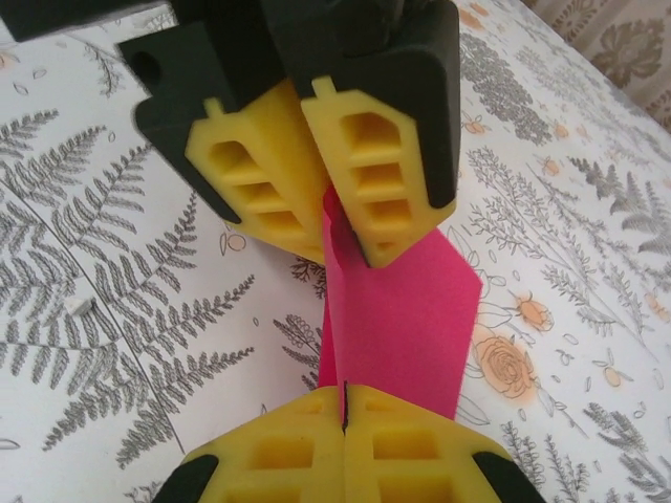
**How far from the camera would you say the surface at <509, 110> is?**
Around 31 cm

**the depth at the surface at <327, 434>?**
Around 7 cm

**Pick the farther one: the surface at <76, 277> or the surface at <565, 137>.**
The surface at <565, 137>

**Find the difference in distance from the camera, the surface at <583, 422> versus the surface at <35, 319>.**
Around 5 cm

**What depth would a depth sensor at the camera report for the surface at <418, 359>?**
Around 15 cm

